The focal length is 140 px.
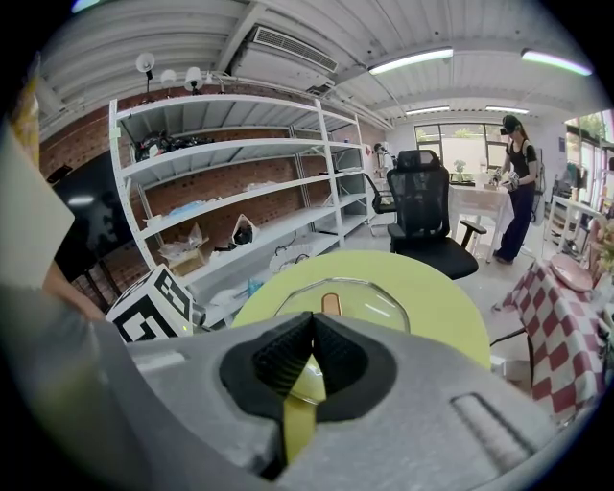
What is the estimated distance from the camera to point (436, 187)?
88.8cm

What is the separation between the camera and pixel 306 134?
6.958 feet

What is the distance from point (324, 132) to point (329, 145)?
169 mm

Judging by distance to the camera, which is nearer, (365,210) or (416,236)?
(416,236)

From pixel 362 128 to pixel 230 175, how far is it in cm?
391.5

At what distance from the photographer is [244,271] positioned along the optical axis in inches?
68.13

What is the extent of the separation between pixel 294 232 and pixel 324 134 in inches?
57.02

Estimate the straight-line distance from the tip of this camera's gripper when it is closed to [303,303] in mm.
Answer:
280

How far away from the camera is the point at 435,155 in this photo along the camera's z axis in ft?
2.733

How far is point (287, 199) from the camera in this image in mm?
2149

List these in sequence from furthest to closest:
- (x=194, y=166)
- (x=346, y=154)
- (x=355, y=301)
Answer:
(x=346, y=154)
(x=194, y=166)
(x=355, y=301)

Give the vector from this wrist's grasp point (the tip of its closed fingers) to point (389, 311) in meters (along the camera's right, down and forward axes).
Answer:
(0.183, 0.106, 0.178)

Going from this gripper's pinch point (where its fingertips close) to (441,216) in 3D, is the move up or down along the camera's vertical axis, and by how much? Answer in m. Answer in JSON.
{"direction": "up", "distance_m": 0.244}

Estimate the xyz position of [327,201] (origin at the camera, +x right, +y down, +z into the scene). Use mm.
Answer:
(251, -560, 2066)

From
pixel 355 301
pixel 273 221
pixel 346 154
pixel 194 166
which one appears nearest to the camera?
pixel 355 301

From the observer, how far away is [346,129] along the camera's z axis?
92.51 inches

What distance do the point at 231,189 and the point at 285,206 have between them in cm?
81.5

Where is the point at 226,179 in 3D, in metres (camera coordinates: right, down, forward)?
(-0.984, -0.715, 1.509)

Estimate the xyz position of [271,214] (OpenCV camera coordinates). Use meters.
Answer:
(-0.558, -0.370, 2.010)

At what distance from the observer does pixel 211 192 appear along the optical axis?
1422 millimetres

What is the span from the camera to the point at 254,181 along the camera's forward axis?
1.746m

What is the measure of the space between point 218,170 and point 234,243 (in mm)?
952

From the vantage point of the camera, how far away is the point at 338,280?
0.410 m

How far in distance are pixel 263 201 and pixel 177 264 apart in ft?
4.303

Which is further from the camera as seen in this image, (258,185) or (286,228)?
(286,228)

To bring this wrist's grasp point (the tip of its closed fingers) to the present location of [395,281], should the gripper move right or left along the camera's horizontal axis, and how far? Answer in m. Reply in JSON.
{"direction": "right", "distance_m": 0.243}
